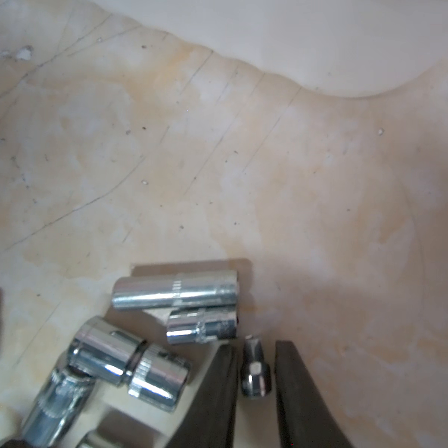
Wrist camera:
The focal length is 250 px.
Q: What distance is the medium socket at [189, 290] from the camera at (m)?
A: It's 0.094 metres away.
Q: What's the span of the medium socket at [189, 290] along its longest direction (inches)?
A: It comes to about 1.9 inches.
